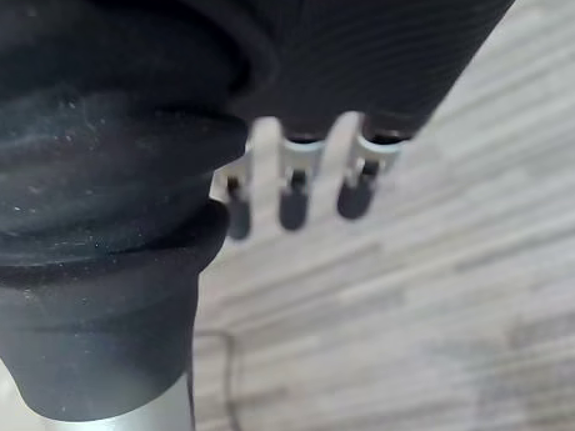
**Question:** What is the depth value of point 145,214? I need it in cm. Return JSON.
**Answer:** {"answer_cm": 5}

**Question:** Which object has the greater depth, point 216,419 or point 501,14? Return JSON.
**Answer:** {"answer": "point 216,419"}

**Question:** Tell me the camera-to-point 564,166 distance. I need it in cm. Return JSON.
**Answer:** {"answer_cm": 61}

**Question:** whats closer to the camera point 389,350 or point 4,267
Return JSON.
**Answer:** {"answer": "point 4,267"}

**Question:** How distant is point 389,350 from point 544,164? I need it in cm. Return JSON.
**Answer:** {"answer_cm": 37}

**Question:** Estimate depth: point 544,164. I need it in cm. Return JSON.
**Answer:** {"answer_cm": 63}

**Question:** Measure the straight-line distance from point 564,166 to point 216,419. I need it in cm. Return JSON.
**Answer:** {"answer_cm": 68}

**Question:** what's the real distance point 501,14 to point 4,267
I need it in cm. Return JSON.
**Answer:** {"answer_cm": 10}

